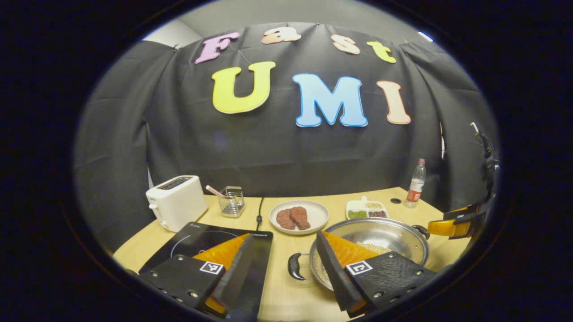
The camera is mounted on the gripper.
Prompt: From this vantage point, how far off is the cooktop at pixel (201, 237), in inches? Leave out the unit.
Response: 11.5

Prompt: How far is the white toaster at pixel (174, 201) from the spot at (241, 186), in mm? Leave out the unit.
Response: 388

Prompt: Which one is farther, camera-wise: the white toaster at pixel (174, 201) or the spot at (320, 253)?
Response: white toaster at pixel (174, 201)

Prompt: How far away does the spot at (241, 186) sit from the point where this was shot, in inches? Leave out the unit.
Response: 28.2

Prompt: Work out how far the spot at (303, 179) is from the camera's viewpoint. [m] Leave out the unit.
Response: 0.704

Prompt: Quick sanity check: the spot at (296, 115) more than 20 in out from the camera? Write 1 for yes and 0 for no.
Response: 1

